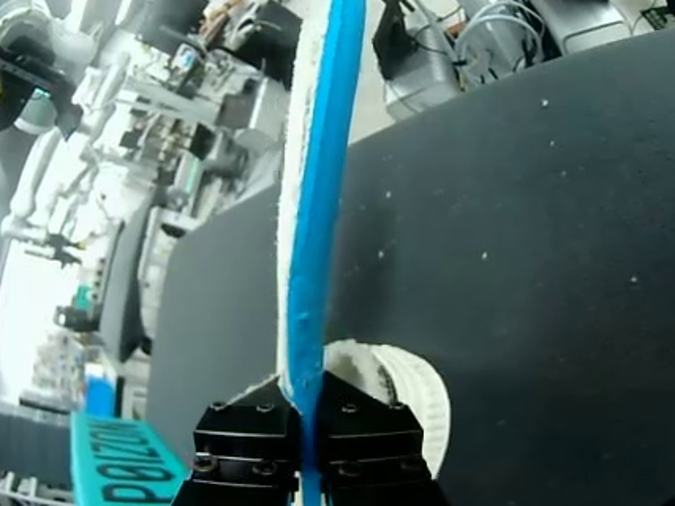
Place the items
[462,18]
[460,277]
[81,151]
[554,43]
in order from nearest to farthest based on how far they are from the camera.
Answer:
[460,277]
[554,43]
[462,18]
[81,151]

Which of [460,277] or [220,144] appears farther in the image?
[220,144]

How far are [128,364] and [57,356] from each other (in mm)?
4053

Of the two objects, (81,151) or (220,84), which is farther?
(220,84)

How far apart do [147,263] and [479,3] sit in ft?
4.487

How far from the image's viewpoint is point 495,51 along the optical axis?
75.6 centimetres

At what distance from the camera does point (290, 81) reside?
1.967 m

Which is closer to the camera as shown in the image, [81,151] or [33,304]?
[81,151]

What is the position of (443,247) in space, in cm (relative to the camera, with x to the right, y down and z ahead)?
(6.2, -0.3, 19.0)

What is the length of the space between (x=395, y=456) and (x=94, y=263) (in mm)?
4275

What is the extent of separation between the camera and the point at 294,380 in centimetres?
8.1

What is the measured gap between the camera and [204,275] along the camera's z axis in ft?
1.493

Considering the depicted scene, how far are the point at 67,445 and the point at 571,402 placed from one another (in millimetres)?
1899

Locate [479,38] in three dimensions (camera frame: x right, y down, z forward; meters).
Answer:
(0.413, -0.593, 0.734)

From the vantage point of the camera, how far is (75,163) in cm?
150.4

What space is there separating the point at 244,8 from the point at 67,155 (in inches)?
57.55

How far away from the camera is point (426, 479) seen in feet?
0.210

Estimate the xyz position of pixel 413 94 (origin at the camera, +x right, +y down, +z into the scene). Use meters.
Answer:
(0.225, -0.451, 0.864)

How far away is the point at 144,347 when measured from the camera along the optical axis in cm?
107.2

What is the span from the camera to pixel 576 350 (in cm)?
11.9

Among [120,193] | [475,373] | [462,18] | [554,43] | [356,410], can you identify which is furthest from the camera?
[120,193]

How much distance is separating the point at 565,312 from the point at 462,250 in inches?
2.74

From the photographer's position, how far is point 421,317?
0.188 metres
